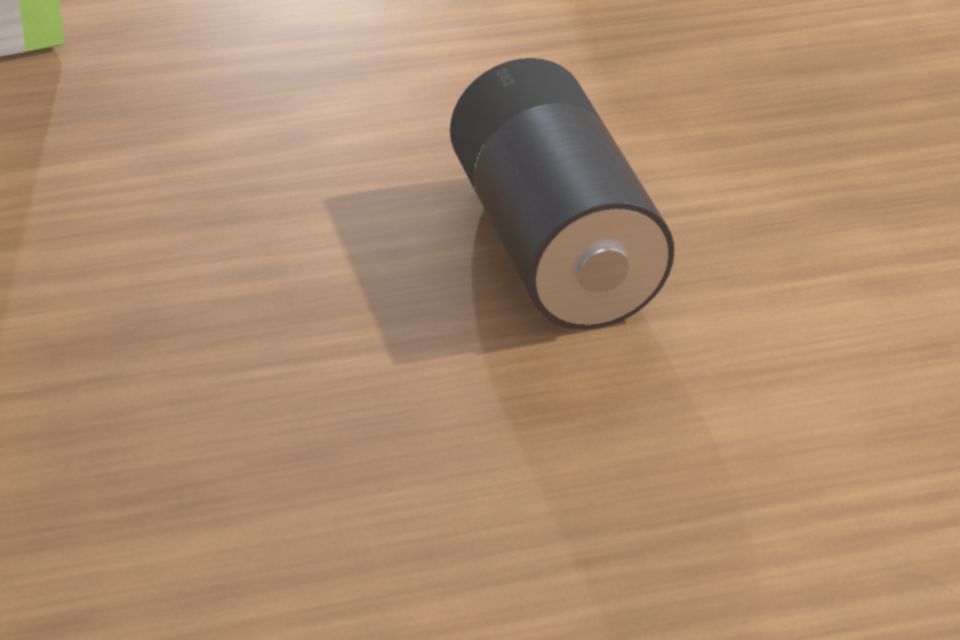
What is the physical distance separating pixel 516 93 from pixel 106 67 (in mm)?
125

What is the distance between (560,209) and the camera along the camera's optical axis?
503mm

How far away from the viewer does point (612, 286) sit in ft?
1.682

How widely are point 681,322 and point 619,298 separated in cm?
1.6

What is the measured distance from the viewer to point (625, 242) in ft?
1.668

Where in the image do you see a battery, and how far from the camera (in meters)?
[560,194], 0.506 meters

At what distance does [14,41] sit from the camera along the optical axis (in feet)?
1.986

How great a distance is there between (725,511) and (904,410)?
0.051 metres

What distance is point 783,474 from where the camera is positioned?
48.3 cm

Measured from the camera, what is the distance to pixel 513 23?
0.624 m

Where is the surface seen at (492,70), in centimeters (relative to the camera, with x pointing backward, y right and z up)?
(-54.5, 0.3, 5.7)

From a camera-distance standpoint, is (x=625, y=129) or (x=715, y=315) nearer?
(x=715, y=315)

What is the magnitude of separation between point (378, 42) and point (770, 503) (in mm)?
196

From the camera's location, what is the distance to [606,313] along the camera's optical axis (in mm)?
519

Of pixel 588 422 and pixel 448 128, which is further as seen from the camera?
pixel 448 128

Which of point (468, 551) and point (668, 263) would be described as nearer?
point (468, 551)

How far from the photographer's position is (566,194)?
505 millimetres

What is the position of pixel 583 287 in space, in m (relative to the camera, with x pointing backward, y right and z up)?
(-0.511, 0.022, 0.007)
